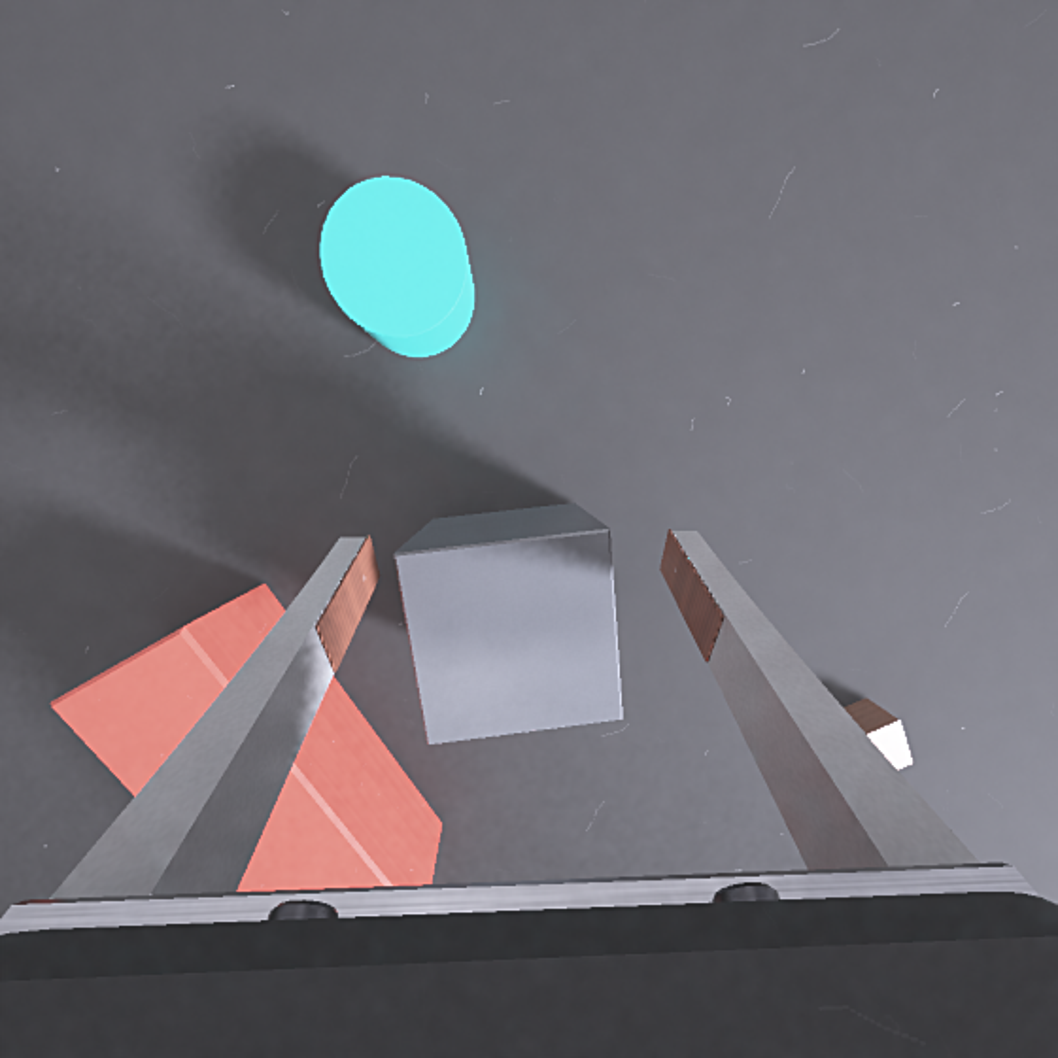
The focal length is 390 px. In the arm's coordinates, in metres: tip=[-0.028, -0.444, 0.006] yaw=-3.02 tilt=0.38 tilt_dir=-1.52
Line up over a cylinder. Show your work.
Cylinder: pixel (399, 265)
Spot straight below the gripper: (516, 522)
Error right in the picture: about -0.032 m
Error up in the picture: about 0.078 m
Picture right, in the arm's axes = (cos(yaw), sin(yaw)) = (cos(-3.02), sin(-3.02)) = (-0.993, -0.121)
Picture up, in the arm's axes = (-sin(yaw), cos(yaw)) = (0.121, -0.993)
Move = error right * picture right + error up * picture up = -0.032 * (-0.993, -0.121) + 0.078 * (0.121, -0.993) = (0.041, -0.074) m
Target = tip + move = (-0.028, -0.444) + (0.041, -0.074) = (0.013, -0.518) m
Length of the move = sqrt(0.041^2 + (-0.074)^2) = 0.085 m
Lined up to begin with (within 0.02 m)? 0.085 >= 0.02, so no
